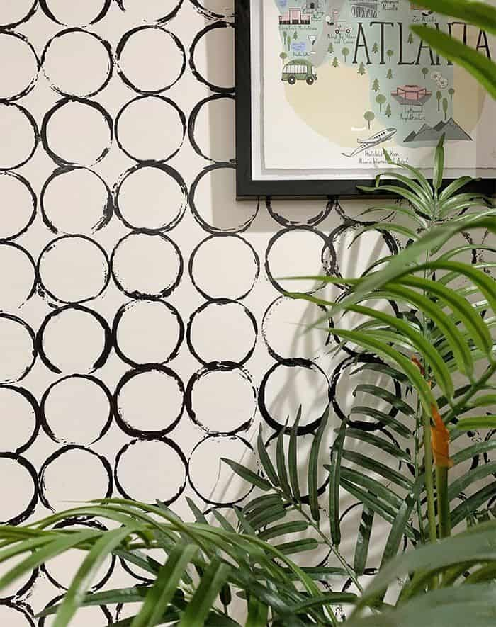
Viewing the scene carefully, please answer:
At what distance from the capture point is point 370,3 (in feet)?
3.45

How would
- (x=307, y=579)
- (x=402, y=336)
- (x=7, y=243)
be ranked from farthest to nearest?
(x=7, y=243)
(x=402, y=336)
(x=307, y=579)

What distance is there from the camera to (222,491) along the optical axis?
1050mm

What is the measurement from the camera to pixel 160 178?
3.43 feet

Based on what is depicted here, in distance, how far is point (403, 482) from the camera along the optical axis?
0.90m

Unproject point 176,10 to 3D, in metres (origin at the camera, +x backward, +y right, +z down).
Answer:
(-1.04, -0.11, -0.48)

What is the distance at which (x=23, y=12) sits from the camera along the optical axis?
3.39 ft

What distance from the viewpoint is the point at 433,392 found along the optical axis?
1.06 m

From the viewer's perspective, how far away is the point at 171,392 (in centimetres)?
105

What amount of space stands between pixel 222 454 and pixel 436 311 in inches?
23.6

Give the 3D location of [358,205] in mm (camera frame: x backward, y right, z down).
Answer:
(-1070, 179, -176)

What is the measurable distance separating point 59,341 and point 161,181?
0.30m

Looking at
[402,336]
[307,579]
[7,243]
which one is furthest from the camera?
[7,243]

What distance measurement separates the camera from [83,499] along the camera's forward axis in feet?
3.39

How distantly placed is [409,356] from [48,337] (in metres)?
0.57

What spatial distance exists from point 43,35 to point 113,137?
0.19m

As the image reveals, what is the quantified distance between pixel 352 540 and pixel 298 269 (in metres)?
0.45

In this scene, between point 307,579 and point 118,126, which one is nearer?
point 307,579

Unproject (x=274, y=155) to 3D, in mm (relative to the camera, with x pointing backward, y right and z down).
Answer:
(-1037, 42, -249)

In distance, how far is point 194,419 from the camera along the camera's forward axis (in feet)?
3.44

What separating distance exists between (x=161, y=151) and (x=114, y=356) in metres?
0.33
